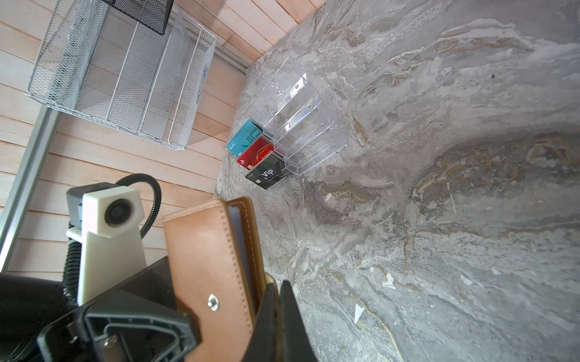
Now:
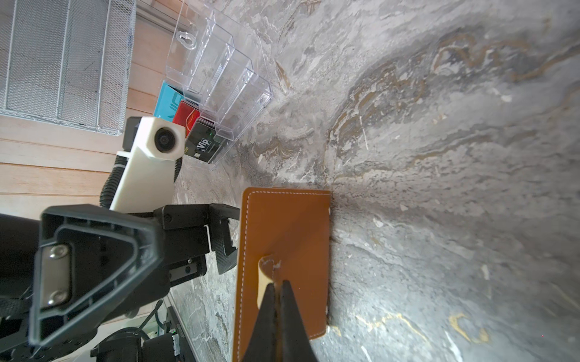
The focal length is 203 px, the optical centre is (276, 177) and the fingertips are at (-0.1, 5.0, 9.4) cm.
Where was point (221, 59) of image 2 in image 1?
[303, 108]
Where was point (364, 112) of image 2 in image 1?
[452, 180]
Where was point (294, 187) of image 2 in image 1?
[368, 230]
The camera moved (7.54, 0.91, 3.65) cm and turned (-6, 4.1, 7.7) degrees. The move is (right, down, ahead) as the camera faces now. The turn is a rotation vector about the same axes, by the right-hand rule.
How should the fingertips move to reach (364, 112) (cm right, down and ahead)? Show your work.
In image 1: (452, 180)
Lens distortion: small
With the camera's turn undone = (452, 180) rotated by (6, -4.1, -7.7) degrees = (427, 138)
Shift in x = 427 - 364 = 63 px
Pixels from centre = 427 - 276 = 151 px
Depth = (focal length · move right - pixels from centre · move ahead) / shift = (203 · 7.54 - 151 · 3.65) / 63 = (1530.62 - 551.15) / 63 = 979.47 / 63 = 15.5 cm
Right of the camera ≈ 6.7 cm
Down from the camera ≈ -4.7 cm
Offset = (right, down, depth) - fingertips = (6.7, -4.7, 15.5) - (-0.1, 5.0, 9.4) = (6.8, -9.7, 6.1) cm
Between the fingers? no
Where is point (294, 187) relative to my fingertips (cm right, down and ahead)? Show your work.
In image 1: (368, 230)
Lens distortion: small
With the camera's turn undone = (368, 230) rotated by (6, -4.1, -7.7) degrees = (354, 196)
Shift in x = 354 - 294 = 60 px
Pixels from centre = 354 - 276 = 78 px
Depth = (focal length · move right - pixels from centre · move ahead) / shift = (203 · 7.54 - 78 · 3.65) / 60 = (1530.62 - 284.7) / 60 = 1245.92 / 60 = 20.8 cm
Right of the camera = (x - centre x) · depth / focal length = (294 - 276) · 20.8 / 203 = 1.8 cm
Down from the camera = (y - centre y) · depth / focal length = (187 - 177) · 20.8 / 203 = 1.0 cm
Offset = (right, down, depth) - fingertips = (1.8, 1.0, 20.8) - (-0.1, 5.0, 9.4) = (1.9, -4.0, 11.4) cm
Between the fingers? no
